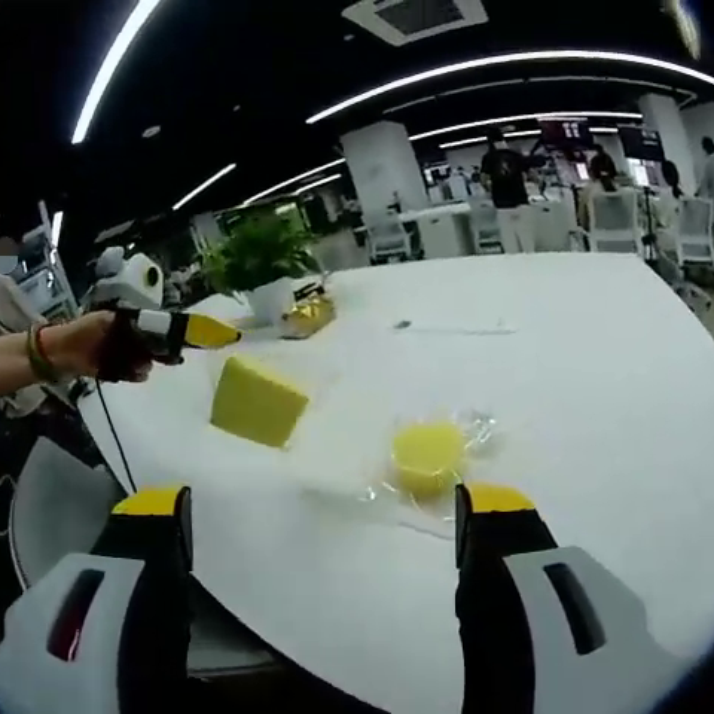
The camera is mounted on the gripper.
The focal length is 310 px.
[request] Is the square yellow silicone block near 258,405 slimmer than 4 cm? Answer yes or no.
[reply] no
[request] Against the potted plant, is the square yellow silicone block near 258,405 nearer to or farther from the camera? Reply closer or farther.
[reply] closer
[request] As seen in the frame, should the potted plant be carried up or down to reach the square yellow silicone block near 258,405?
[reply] down
